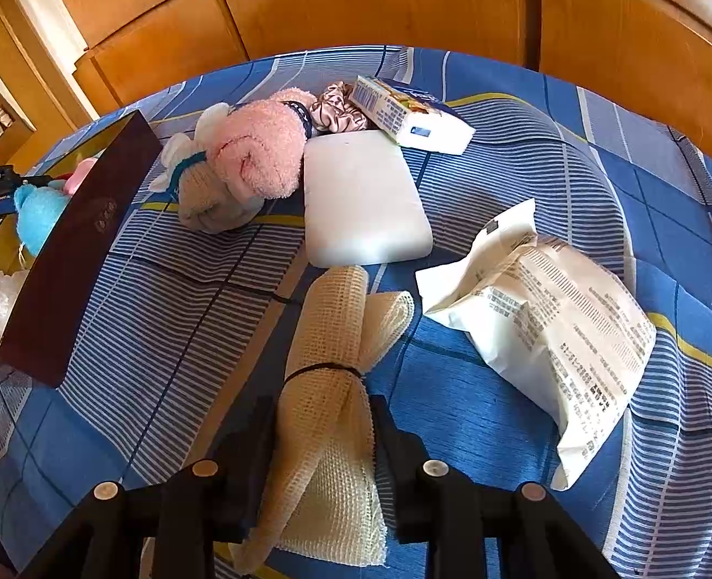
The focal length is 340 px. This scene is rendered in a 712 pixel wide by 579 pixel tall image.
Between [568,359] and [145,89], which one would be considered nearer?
[568,359]

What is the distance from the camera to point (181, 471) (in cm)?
6.6

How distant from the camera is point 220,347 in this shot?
143 millimetres

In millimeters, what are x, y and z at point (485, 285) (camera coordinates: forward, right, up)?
(119, 48, 2)

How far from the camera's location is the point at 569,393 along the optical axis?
0.289ft

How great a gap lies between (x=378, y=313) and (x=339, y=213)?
6.4cm

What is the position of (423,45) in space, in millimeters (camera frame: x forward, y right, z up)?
(309, 86, 282)

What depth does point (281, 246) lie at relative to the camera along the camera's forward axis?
0.171 metres

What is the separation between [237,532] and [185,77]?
623mm

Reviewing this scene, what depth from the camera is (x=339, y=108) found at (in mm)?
202

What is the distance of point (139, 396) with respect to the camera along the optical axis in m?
0.135

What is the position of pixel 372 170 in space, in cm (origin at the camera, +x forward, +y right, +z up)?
(16.9, 1.0, 6.2)

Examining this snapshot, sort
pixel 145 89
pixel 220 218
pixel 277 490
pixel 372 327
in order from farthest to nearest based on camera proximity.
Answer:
1. pixel 145 89
2. pixel 220 218
3. pixel 372 327
4. pixel 277 490

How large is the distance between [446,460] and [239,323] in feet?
0.352

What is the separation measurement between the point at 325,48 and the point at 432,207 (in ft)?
0.931

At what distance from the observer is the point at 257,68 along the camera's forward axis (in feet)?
1.132

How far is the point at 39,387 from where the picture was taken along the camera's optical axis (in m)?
0.145

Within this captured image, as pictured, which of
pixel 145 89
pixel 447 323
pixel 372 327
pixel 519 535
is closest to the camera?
pixel 519 535

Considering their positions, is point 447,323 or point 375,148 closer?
point 447,323

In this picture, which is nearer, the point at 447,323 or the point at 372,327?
the point at 372,327

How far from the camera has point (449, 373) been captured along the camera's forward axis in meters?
0.125

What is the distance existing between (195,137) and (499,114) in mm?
213

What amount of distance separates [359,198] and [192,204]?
89 mm
